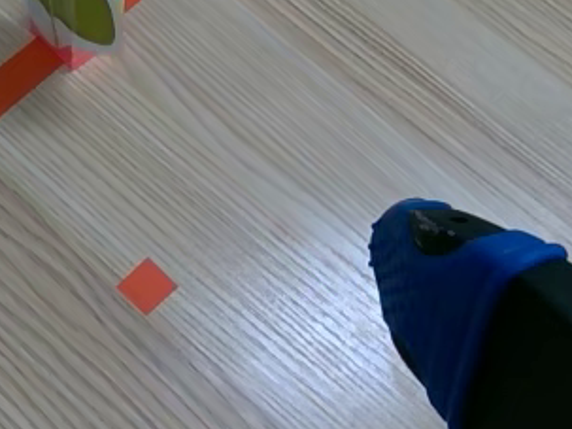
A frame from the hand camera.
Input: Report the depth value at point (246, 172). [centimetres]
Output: I'd say 36.0 centimetres.
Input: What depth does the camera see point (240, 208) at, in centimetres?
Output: 35.2 centimetres.
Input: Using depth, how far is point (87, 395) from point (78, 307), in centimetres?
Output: Around 3.8 centimetres, point to point.
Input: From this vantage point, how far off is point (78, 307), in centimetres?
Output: Its depth is about 31.5 centimetres.
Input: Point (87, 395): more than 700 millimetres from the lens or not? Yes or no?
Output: No
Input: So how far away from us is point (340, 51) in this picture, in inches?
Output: 15.8 inches, roughly.
